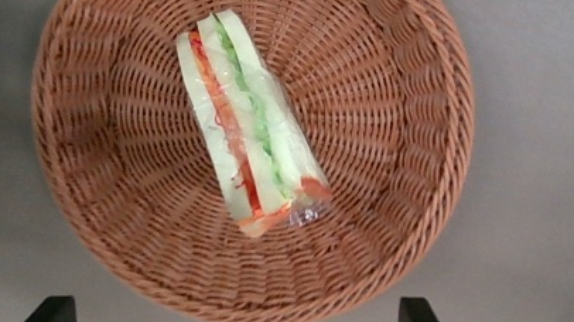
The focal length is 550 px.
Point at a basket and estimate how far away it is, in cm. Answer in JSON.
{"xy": [393, 68], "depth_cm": 38.4}
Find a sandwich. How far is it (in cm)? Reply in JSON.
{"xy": [249, 130], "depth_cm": 31.4}
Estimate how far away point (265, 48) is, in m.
0.386
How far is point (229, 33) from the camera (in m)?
0.355
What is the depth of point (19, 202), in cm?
45.1
